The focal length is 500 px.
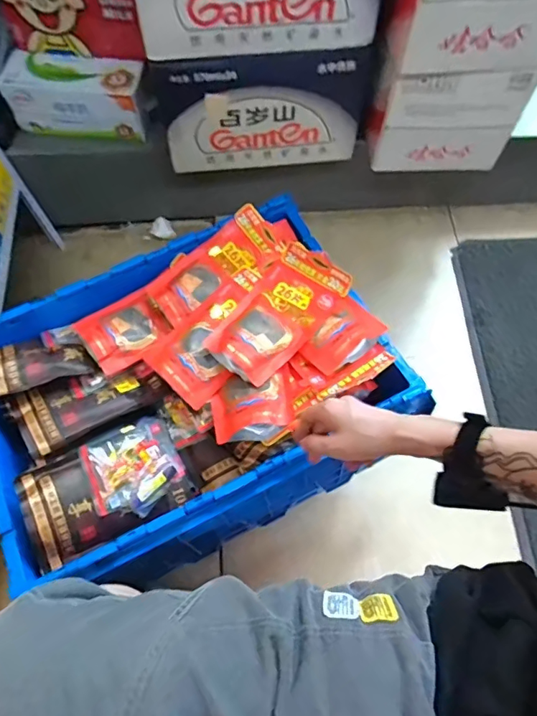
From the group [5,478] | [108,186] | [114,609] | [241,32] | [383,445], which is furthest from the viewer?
[108,186]

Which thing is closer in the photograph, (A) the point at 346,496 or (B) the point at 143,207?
(A) the point at 346,496

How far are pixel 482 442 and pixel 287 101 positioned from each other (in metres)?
0.72

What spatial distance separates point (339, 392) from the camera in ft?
2.22

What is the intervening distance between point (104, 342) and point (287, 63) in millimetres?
551

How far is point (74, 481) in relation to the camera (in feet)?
2.12

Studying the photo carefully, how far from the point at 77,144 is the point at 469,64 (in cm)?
77.8

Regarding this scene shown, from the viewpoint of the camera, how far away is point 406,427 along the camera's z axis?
488 millimetres

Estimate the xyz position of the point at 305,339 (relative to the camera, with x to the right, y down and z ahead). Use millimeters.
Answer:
(52, -26, 700)

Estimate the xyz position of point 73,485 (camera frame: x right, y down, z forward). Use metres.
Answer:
(-0.254, 0.166, 0.645)

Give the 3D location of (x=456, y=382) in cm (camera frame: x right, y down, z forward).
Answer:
(45.2, 5.8, 119.2)

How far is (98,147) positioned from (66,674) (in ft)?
3.28

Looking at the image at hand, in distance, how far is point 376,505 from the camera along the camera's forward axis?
952mm

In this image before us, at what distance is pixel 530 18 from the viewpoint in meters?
0.72

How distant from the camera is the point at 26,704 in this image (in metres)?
0.36

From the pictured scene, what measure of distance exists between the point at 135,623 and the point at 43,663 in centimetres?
7.2

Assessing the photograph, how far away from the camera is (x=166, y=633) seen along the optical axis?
0.41m

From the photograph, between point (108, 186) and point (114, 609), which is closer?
point (114, 609)

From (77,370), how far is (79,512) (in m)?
0.21

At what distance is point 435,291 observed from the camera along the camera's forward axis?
4.171ft

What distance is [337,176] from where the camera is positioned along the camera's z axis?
4.423 feet

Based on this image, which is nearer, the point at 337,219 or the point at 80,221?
the point at 80,221

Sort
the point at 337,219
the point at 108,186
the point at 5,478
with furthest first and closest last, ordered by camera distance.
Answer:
the point at 337,219 → the point at 108,186 → the point at 5,478
